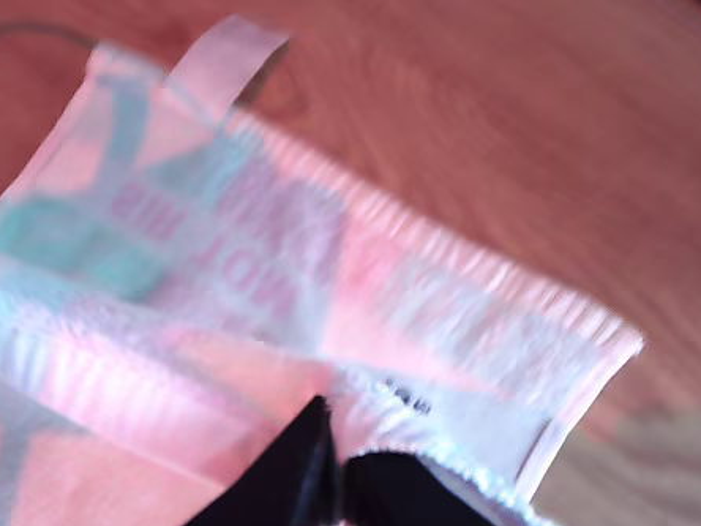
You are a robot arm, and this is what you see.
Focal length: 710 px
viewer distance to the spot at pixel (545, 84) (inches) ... 10.5
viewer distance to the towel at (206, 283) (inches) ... 10.2
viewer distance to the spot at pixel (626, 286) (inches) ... 9.4
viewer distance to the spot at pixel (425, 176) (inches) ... 10.3
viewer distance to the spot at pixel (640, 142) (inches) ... 10.0
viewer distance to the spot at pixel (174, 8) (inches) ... 11.8
